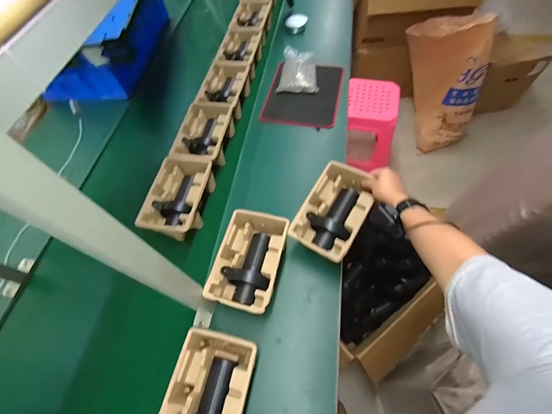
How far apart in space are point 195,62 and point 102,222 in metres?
1.540

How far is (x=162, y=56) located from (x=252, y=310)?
1.225 meters

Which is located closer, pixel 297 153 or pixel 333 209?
pixel 333 209

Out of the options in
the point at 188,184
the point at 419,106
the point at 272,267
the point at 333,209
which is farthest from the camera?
the point at 419,106

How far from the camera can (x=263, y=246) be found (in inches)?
26.05

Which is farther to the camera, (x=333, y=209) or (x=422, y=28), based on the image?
(x=422, y=28)

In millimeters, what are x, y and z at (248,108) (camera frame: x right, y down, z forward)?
(-105, -375, 1042)

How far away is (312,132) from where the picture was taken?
94.5 cm

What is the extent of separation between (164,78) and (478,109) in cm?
194.9

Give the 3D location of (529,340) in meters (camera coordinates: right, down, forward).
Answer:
(0.209, 0.110, 0.226)

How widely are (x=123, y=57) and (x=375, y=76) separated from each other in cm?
141.0

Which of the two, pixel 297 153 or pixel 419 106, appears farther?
pixel 419 106

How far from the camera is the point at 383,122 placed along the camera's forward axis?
1.270 meters

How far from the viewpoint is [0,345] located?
0.708 meters

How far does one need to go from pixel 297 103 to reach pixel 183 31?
32.61 inches

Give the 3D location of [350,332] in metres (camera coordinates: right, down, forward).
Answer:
(0.327, 0.551, 1.204)

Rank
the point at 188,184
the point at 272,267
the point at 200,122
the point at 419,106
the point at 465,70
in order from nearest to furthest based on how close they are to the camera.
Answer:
the point at 272,267 → the point at 188,184 → the point at 200,122 → the point at 465,70 → the point at 419,106

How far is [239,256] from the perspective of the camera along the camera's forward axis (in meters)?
0.647

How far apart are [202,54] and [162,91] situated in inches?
20.98

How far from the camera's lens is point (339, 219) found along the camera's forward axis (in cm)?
65.3

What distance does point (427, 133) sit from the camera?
65.46 inches

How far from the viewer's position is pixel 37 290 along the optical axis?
0.772 metres

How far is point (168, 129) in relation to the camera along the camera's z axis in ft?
4.224
